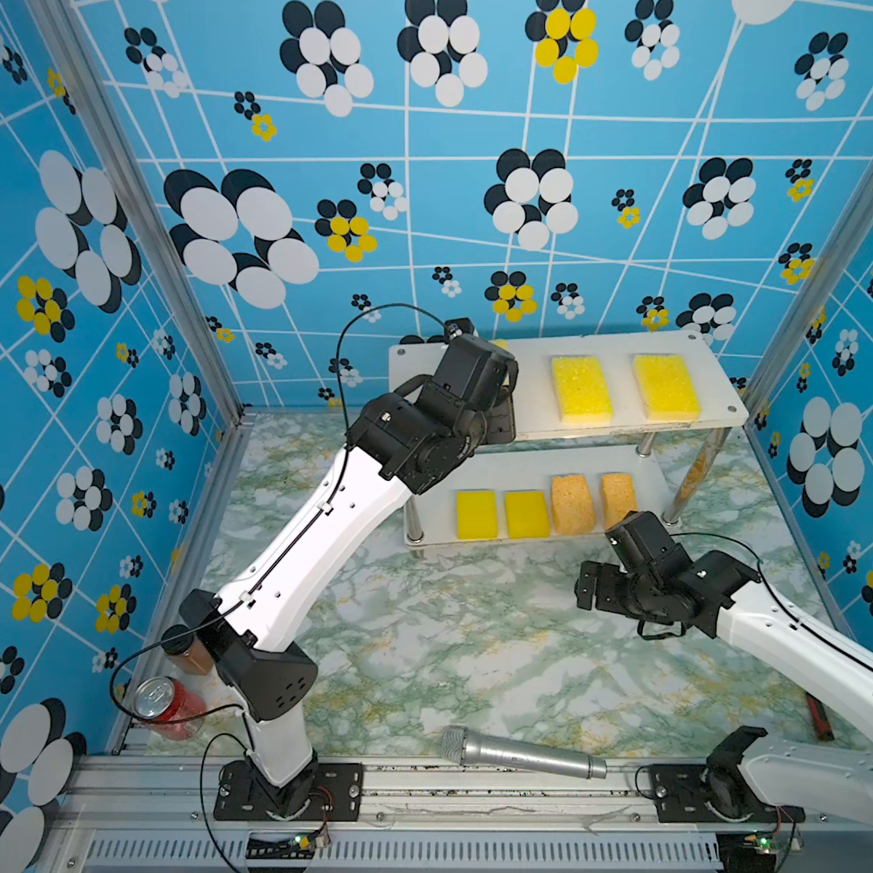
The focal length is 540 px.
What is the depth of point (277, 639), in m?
0.440
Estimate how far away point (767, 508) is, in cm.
105.9
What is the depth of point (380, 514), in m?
0.472
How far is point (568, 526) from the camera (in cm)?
93.0
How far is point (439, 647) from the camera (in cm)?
89.2
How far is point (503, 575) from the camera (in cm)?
97.4
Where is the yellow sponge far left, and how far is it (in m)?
(475, 511), 0.972 m
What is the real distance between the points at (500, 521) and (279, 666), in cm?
57.3
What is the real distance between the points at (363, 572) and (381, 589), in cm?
4.8
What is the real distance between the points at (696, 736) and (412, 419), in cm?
68.7
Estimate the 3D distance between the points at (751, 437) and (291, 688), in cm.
115.2
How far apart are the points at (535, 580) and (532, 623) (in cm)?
8.1
